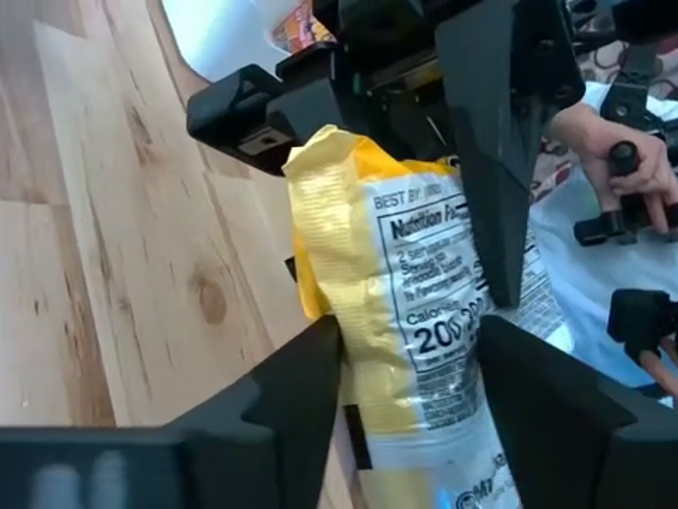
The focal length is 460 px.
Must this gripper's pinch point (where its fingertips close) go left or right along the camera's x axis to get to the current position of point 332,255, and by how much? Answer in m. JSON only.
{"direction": "left", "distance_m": 0.020}

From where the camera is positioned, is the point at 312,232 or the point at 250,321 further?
the point at 250,321

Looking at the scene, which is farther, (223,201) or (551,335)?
(223,201)

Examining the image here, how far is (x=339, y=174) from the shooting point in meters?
0.09

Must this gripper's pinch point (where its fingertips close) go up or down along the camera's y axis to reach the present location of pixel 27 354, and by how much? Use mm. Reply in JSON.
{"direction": "down", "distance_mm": 21}

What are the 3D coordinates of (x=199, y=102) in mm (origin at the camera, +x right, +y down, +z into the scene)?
(-50, -55, 170)

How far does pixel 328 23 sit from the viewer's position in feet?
0.48

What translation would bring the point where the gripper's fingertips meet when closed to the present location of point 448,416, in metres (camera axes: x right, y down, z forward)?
(0.005, 0.015, -0.012)

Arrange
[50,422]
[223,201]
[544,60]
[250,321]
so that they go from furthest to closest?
1. [223,201]
2. [250,321]
3. [50,422]
4. [544,60]

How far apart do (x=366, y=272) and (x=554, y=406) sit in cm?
4.3

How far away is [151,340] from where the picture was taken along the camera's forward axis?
23.6 centimetres

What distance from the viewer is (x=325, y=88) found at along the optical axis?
0.449ft

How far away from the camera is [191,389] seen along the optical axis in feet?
0.77

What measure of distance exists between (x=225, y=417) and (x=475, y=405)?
6.2 cm

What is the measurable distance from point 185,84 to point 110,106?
82mm

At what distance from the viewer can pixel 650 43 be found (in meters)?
0.14

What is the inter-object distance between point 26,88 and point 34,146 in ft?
0.14

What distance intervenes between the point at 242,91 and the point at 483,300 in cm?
11.1

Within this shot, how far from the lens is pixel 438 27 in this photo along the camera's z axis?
0.12 meters

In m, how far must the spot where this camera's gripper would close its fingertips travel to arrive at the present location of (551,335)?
0.04

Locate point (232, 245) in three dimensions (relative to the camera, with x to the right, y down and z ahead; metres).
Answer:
(-0.070, -0.006, 0.309)

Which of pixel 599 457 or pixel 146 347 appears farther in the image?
pixel 146 347

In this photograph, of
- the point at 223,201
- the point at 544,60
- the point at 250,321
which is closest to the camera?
the point at 544,60

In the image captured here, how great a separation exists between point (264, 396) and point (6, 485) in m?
0.03

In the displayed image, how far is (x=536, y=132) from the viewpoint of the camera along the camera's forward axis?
136 millimetres

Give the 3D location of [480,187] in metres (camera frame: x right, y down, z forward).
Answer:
(0.035, -0.016, 0.110)

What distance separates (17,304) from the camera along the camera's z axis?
205 millimetres
